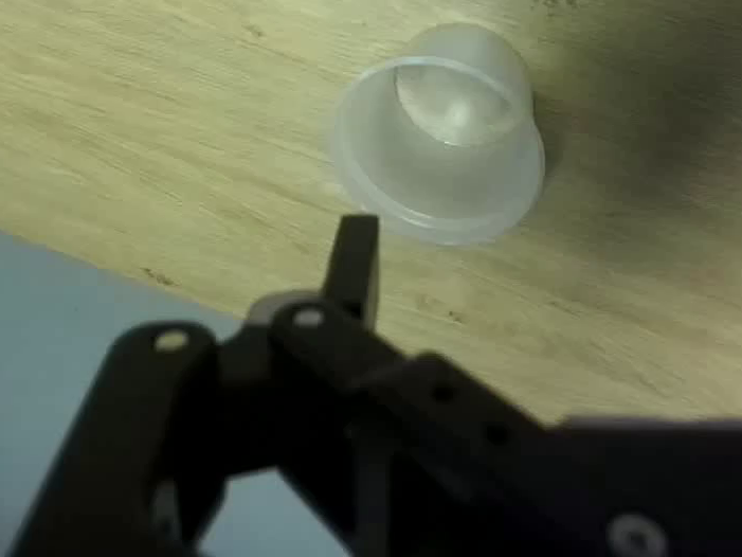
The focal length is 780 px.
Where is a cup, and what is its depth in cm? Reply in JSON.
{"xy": [439, 165], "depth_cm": 46.5}
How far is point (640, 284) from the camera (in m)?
0.51
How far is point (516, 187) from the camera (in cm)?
42.0
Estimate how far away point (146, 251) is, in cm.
59.8
